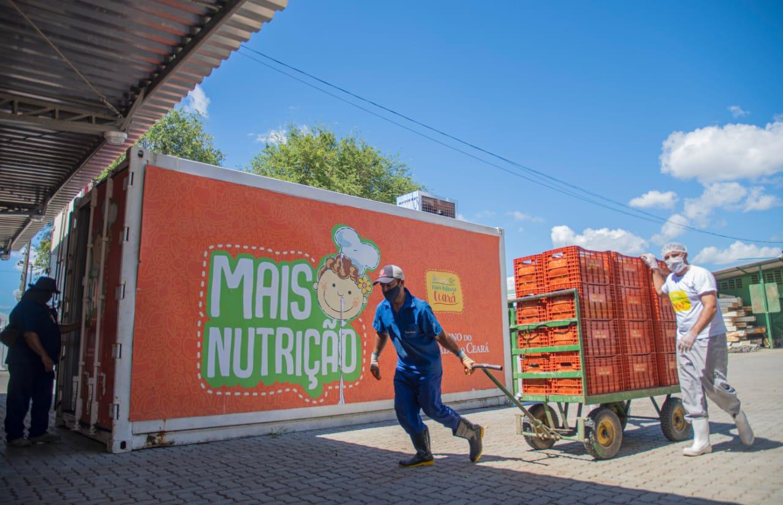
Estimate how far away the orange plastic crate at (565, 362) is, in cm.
558.2
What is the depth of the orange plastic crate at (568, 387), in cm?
549.6
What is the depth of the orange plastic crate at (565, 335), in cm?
563.3
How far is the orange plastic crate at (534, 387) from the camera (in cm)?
586.3
